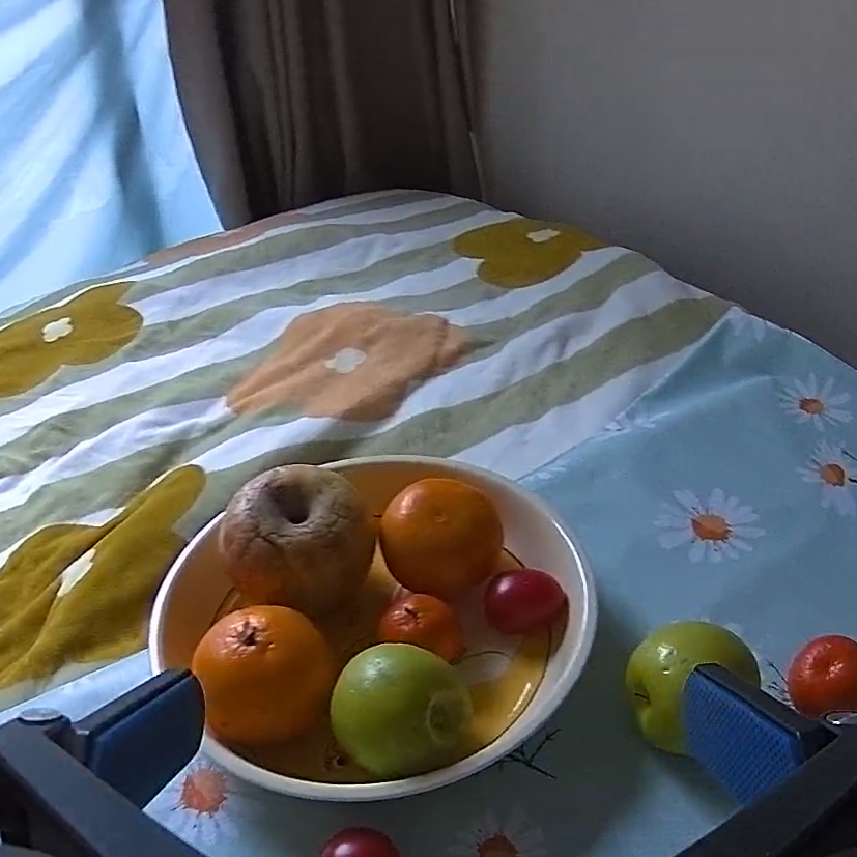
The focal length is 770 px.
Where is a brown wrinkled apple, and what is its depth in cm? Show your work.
Pixel: (296, 532)
Edges: (222, 519), (373, 554)
Span in pixels = √((373 − 222)² + (554 − 519)²) = 155 px
True span ≈ 7.0 cm
Distance from the camera = focal length × true span / span in pixels = 770 × 7.0 / 155 = 34.8 cm
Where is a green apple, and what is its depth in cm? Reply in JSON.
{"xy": [659, 667], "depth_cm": 28.5}
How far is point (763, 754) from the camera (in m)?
0.105
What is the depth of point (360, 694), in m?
0.277
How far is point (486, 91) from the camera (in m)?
1.377
